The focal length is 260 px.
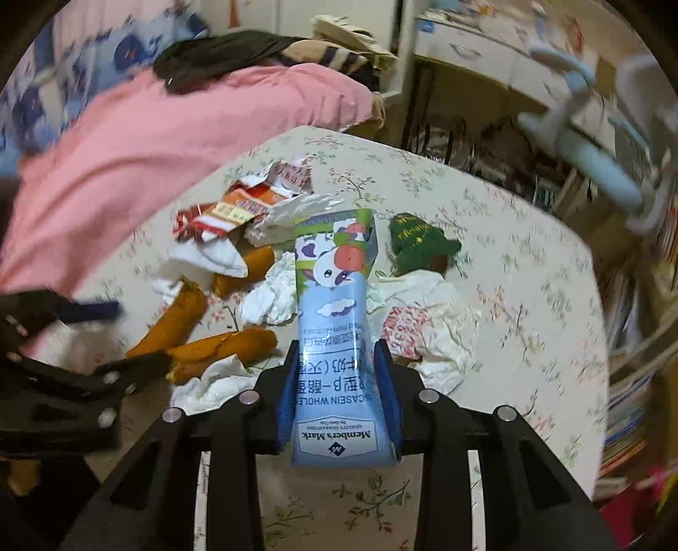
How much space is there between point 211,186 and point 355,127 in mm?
423

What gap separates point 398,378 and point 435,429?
0.086 feet

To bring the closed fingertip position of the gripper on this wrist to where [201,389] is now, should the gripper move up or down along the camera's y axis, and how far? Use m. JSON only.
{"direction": "down", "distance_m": 0.022}

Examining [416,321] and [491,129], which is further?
[491,129]

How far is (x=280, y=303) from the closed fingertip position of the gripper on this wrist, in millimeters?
65

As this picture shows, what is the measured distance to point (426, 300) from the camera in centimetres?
15.1

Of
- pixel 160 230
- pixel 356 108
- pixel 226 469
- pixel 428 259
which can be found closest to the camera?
pixel 226 469

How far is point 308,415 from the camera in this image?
85 millimetres

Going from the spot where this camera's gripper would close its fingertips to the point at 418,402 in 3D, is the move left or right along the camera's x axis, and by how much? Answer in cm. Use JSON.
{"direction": "right", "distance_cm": 2.3}

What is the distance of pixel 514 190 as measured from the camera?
1.11 m

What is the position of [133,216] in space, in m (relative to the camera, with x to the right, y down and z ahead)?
(-0.230, -0.078, 0.218)

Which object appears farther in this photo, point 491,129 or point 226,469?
point 491,129

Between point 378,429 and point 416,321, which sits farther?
point 416,321

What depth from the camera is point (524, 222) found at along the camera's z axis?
271mm

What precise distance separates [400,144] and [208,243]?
1.26m

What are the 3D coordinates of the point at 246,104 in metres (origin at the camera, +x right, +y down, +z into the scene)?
(-0.162, -0.317, 0.356)

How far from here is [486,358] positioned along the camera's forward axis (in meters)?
0.16

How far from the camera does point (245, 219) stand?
0.19 metres

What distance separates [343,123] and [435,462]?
22.68 inches

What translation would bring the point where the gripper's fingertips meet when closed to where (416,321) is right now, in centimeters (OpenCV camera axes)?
(4.4, -1.6, 1.6)

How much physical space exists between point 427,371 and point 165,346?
0.16 metres

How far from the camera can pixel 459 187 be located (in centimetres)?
30.0

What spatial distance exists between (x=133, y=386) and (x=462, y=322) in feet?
0.61

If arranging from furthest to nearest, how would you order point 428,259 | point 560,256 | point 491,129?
point 491,129 > point 560,256 > point 428,259

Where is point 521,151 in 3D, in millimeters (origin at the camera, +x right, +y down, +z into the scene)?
(1018, -746, 1049)

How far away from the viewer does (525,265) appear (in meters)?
0.23

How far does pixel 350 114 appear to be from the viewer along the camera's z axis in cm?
48.4
